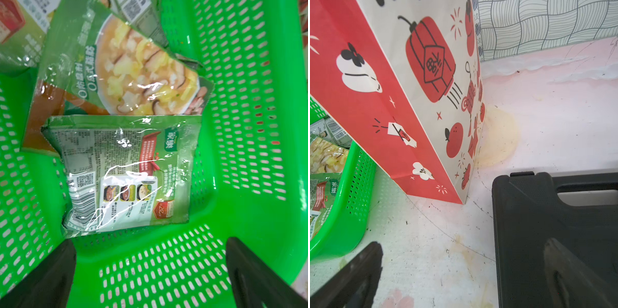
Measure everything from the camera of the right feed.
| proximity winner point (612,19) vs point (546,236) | Point (546,236) |
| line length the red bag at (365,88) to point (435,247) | 207 millimeters |
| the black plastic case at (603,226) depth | 165 millimeters |
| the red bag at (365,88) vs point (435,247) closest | The red bag at (365,88) |
